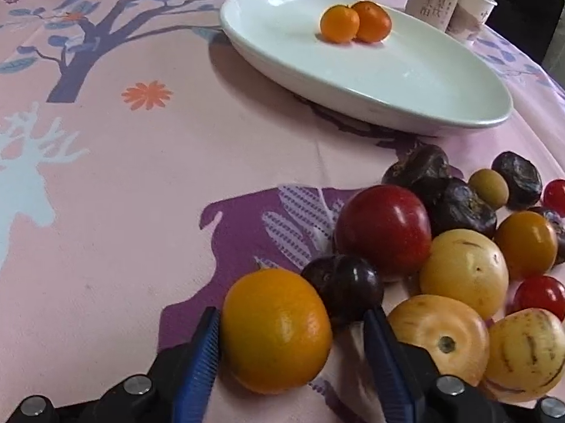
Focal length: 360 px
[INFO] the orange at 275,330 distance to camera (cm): 10
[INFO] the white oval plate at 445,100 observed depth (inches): 11
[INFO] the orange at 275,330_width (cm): 3
